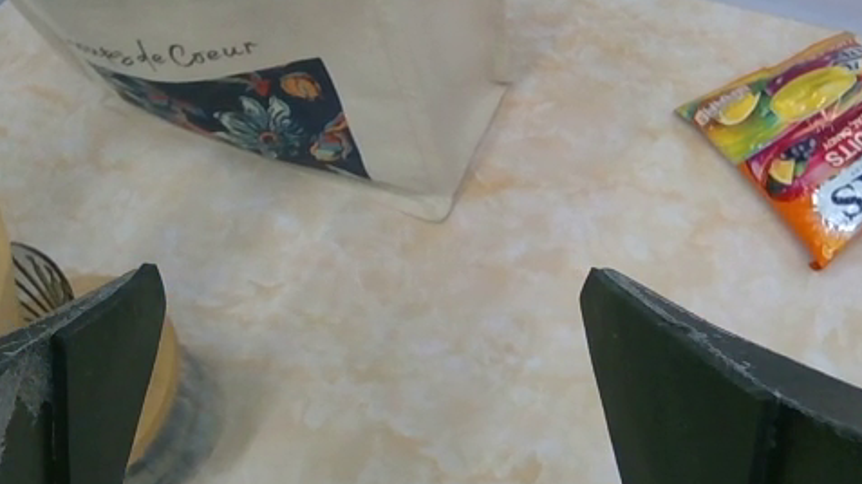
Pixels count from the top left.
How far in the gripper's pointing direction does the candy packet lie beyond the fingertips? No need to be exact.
0.24m
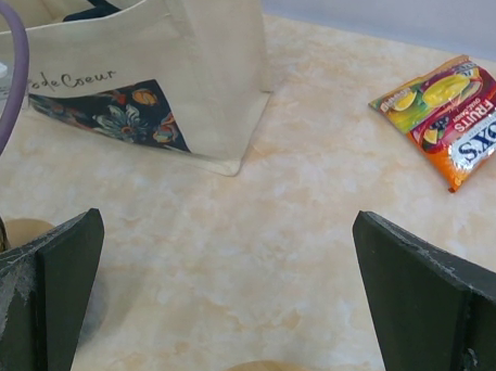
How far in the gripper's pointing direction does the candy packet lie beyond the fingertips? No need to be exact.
0.27m
